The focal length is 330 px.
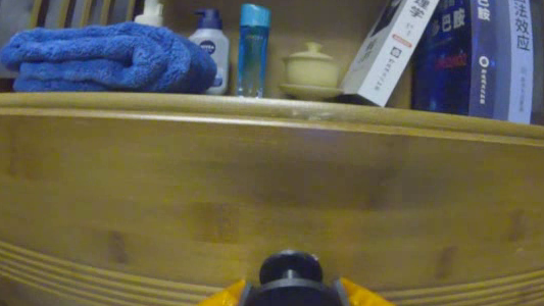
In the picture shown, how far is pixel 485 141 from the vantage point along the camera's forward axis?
147 millimetres

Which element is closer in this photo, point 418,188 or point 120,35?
point 418,188

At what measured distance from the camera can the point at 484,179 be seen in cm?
15.0

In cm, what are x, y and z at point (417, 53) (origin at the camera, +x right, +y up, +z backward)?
(21.7, 17.3, -44.9)

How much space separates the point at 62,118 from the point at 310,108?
12.7 centimetres

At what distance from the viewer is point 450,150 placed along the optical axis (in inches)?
5.82

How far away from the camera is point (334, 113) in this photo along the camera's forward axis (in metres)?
0.153

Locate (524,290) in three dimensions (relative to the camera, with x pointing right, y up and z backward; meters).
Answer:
(0.171, -0.108, -0.161)

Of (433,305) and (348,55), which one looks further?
(348,55)

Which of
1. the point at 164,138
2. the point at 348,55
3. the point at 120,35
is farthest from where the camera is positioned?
the point at 348,55

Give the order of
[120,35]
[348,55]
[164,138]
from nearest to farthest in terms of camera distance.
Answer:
[164,138]
[120,35]
[348,55]

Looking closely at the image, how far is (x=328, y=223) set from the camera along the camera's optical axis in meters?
0.152

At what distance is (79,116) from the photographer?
0.488 ft

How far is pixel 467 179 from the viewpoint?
150 mm

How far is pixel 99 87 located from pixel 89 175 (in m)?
0.100

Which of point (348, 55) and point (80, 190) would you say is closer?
point (80, 190)

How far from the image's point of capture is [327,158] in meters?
0.149

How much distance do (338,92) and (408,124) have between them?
26.3 cm

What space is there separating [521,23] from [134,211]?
0.405 metres

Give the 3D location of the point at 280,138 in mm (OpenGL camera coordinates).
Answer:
(4, 8, -148)

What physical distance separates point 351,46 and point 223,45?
0.199 m

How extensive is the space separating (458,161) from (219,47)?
36.4cm

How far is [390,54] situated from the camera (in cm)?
32.5
